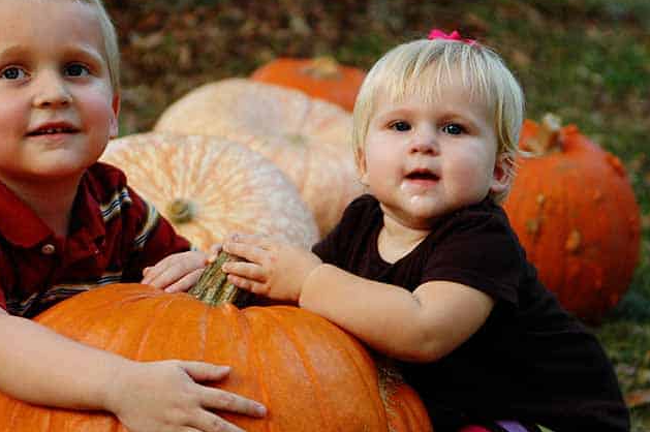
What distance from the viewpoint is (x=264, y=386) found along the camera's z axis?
6.84 ft

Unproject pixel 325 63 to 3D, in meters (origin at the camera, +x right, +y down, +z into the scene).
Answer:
(0.00, -0.73, 5.28)

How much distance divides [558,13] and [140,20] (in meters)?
3.60

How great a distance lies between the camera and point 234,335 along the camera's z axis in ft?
7.07

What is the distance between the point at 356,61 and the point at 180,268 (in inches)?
180

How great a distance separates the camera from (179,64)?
6638 millimetres

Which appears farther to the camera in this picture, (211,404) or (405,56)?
(405,56)

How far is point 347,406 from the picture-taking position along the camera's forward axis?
2.13 meters

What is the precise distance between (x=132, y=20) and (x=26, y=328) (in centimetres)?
515

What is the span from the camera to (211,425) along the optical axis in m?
1.98

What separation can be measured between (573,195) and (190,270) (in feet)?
6.60

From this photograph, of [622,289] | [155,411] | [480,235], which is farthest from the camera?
[622,289]

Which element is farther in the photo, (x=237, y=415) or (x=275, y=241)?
(x=275, y=241)

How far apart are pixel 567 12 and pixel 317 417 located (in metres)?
7.50

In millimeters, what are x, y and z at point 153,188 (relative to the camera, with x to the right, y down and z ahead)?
(-555, -89, 3589)

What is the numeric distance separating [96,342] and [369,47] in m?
5.19

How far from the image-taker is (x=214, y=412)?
6.64ft

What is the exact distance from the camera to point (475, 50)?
8.12 feet

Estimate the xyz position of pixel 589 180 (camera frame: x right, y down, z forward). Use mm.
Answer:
(989, -134, 4170)

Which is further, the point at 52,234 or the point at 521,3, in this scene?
the point at 521,3

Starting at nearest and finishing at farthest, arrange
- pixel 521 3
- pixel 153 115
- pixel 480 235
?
pixel 480 235, pixel 153 115, pixel 521 3

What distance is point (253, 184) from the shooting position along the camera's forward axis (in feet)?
11.9

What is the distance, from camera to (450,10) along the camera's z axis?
7.86 meters
